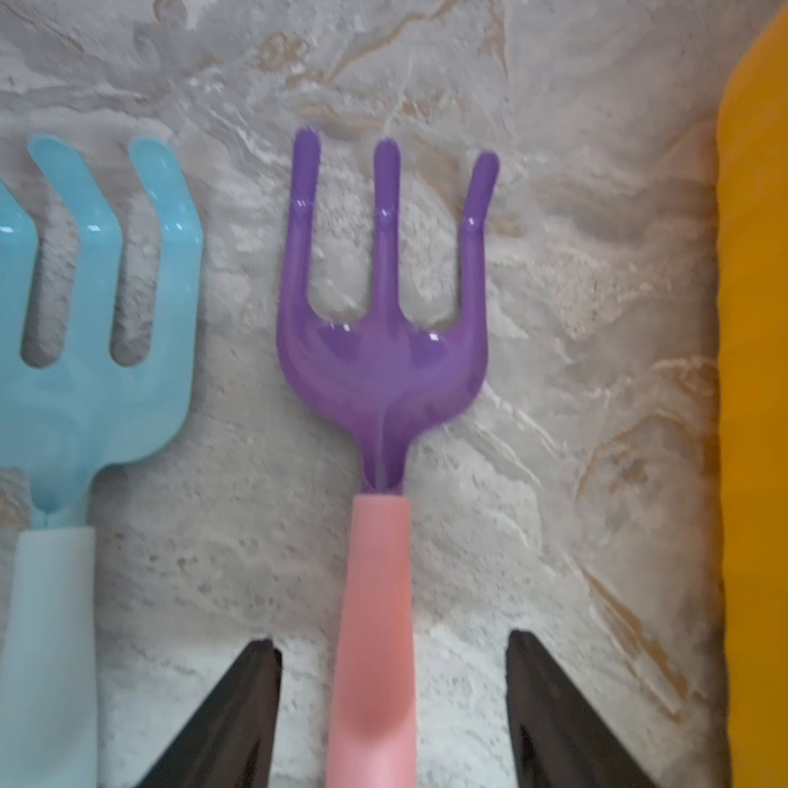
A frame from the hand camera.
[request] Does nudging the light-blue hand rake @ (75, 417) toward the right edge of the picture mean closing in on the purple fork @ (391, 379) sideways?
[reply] yes
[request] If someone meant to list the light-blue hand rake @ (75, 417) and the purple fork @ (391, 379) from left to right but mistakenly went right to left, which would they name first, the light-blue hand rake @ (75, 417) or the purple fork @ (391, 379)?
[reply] the purple fork
